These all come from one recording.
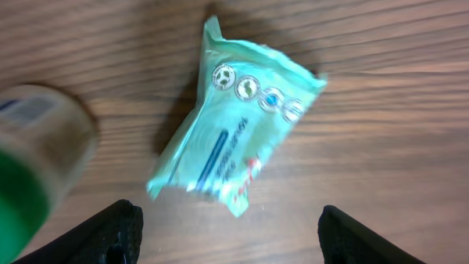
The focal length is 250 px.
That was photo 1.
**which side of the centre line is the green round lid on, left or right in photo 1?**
left

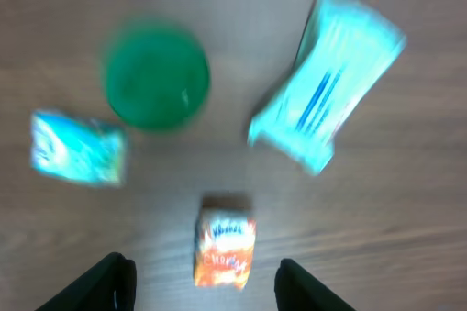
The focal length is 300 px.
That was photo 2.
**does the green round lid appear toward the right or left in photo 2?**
left

